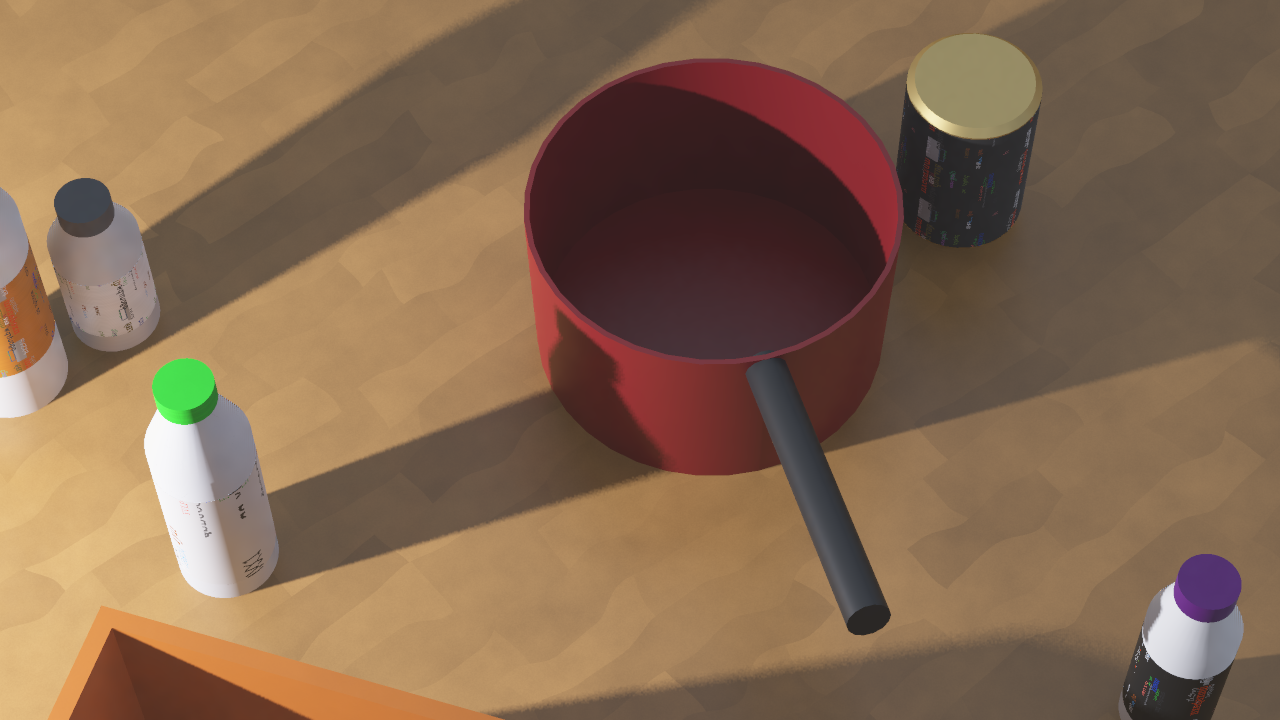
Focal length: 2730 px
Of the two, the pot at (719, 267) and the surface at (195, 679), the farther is the pot at (719, 267).
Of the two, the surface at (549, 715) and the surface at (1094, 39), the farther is the surface at (1094, 39).
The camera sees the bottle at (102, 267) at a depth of 1.46 metres.
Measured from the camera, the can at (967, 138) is 1.47 metres away.
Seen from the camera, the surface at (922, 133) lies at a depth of 1.49 metres.
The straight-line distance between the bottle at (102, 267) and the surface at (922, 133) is 0.45 metres.
